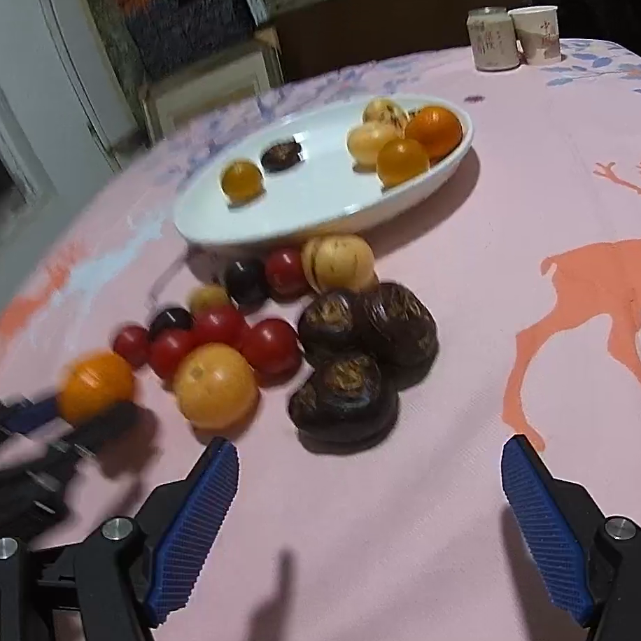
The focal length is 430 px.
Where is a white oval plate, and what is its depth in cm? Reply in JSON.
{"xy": [320, 195], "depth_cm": 33.4}
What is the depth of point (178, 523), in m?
0.075
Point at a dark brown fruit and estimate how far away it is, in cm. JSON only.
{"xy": [347, 404], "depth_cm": 16.9}
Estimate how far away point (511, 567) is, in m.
0.124
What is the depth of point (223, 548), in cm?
15.7
